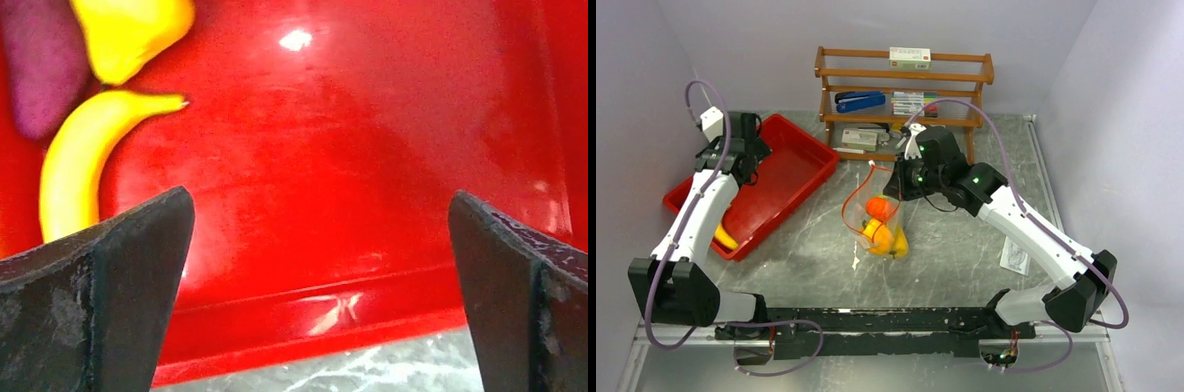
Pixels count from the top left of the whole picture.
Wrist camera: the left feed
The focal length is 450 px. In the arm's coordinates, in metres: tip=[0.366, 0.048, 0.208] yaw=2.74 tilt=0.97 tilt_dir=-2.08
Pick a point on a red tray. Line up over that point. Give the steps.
Red tray: at (366, 131)
Spot straight below the gripper: (285, 187)
Offset right in the picture ≈ 0.061 m
Offset up in the picture ≈ 0.045 m
Picture right, in the arm's axes = (cos(yaw), sin(yaw)) = (cos(2.74), sin(2.74)) = (-0.920, 0.391)
Picture up, in the arm's axes = (-sin(yaw), cos(yaw)) = (-0.391, -0.920)
Move = offset right × picture right + offset up × picture up = 0.061 × (-0.920, 0.391) + 0.045 × (-0.391, -0.920) = (-0.074, -0.018) m
New position = tip + move = (0.366, 0.048) + (-0.074, -0.018) = (0.292, 0.030) m
Length of the move = √((-0.074)² + (-0.018)²) = 0.076 m
Lined up before the move (within 0.02 m)? 0.076 ≥ 0.02, so no
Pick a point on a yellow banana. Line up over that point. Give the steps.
Yellow banana: at (85, 170)
Spot straight below the gripper: (285, 187)
Offset right in the picture ≈ -0.134 m
Offset up in the picture ≈ 0.011 m
Picture right, in the arm's axes = (cos(yaw), sin(yaw)) = (cos(2.74), sin(2.74)) = (-0.920, 0.391)
Picture up, in the arm's axes = (-sin(yaw), cos(yaw)) = (-0.391, -0.920)
Move = offset right × picture right + offset up × picture up = -0.134 × (-0.920, 0.391) + 0.011 × (-0.391, -0.920) = (0.119, -0.063) m
New position = tip + move = (0.366, 0.048) + (0.119, -0.063) = (0.485, -0.015) m
Length of the move = √(0.119² + (-0.063)²) = 0.135 m
Lined up before the move (within 0.02 m)? 0.135 ≥ 0.02, so no
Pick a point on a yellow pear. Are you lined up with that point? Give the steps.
Yellow pear: at (127, 8)
Spot straight below the gripper: (285, 187)
Offset right in the picture ≈ -0.103 m
Offset up in the picture ≈ 0.109 m
Picture right, in the arm's axes = (cos(yaw), sin(yaw)) = (cos(2.74), sin(2.74)) = (-0.920, 0.391)
Picture up, in the arm's axes = (-sin(yaw), cos(yaw)) = (-0.391, -0.920)
Move = offset right × picture right + offset up × picture up = -0.103 × (-0.920, 0.391) + 0.109 × (-0.391, -0.920) = (0.052, -0.141) m
New position = tip + move = (0.366, 0.048) + (0.052, -0.141) = (0.418, -0.093) m
Length of the move = √(0.052² + (-0.141)²) = 0.150 m
Lined up (within 0.02 m)? 0.150 ≥ 0.02, so no
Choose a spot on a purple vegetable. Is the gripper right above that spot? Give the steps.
Purple vegetable: at (43, 49)
Spot straight below the gripper: (285, 187)
Offset right in the picture ≈ -0.158 m
Offset up in the picture ≈ 0.086 m
Picture right, in the arm's axes = (cos(yaw), sin(yaw)) = (cos(2.74), sin(2.74)) = (-0.920, 0.391)
Picture up, in the arm's axes = (-sin(yaw), cos(yaw)) = (-0.391, -0.920)
Move = offset right × picture right + offset up × picture up = -0.158 × (-0.920, 0.391) + 0.086 × (-0.391, -0.920) = (0.112, -0.141) m
New position = tip + move = (0.366, 0.048) + (0.112, -0.141) = (0.478, -0.093) m
Length of the move = √(0.112² + (-0.141)²) = 0.180 m
Lined up (within 0.02 m)? 0.180 ≥ 0.02, so no
